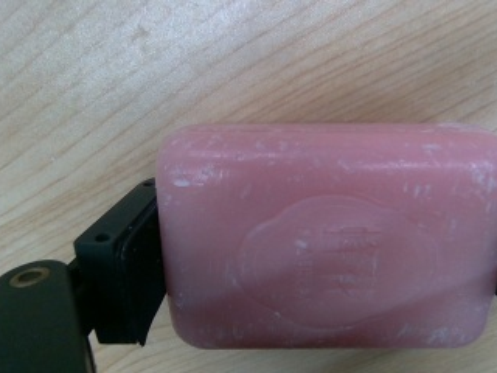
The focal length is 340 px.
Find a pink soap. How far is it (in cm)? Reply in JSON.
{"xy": [336, 223], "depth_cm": 6.8}
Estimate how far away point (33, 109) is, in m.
0.090
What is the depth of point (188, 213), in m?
0.069
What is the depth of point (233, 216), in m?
0.069
